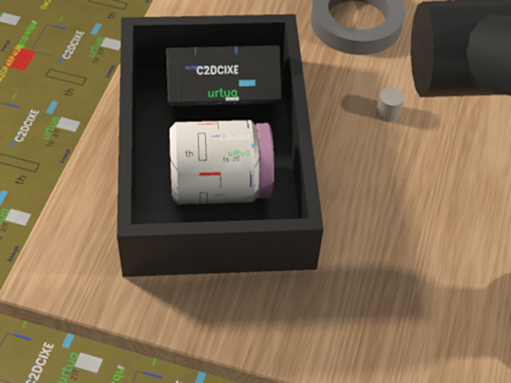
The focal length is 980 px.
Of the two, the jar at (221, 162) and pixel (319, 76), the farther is pixel (319, 76).
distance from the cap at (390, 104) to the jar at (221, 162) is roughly 9 inches
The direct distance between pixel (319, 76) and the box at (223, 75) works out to 6 inches.
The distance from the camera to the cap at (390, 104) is 44 inches.
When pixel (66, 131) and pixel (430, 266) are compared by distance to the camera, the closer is pixel (430, 266).
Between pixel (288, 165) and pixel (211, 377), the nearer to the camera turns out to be pixel (288, 165).
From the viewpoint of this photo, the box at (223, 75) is 42 inches away.
